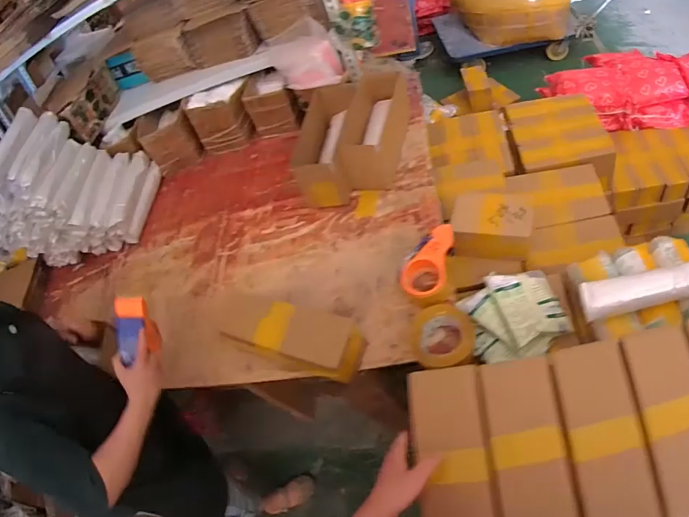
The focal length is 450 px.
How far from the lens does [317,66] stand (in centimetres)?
111.4

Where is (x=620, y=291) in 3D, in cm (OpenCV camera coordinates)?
(50.4, 7.3, 72.2)

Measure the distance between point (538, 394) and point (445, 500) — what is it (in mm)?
201

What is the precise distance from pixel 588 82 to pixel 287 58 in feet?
3.615

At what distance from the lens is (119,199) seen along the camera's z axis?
1.281m

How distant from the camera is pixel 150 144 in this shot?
4.489ft

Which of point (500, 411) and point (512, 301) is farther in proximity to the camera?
point (512, 301)

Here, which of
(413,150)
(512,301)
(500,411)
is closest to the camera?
(500,411)

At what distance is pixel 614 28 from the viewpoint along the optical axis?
2.598 metres

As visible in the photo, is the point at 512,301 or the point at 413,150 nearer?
the point at 512,301

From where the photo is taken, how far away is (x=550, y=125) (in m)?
1.250

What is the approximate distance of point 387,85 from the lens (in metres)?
1.101

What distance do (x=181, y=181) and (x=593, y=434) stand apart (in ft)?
4.354

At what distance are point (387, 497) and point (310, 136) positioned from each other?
858 mm

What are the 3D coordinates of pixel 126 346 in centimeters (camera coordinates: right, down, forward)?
(-41.1, 16.4, 74.9)

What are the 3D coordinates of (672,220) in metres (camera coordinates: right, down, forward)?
(1.236, -0.124, 1.386)

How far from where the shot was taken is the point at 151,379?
74.4 cm

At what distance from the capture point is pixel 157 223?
131.6cm

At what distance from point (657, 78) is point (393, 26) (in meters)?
1.067

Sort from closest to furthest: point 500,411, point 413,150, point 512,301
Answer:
point 500,411, point 512,301, point 413,150

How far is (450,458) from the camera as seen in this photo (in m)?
0.564

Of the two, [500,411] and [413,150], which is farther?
[413,150]

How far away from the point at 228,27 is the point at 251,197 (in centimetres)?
52.8
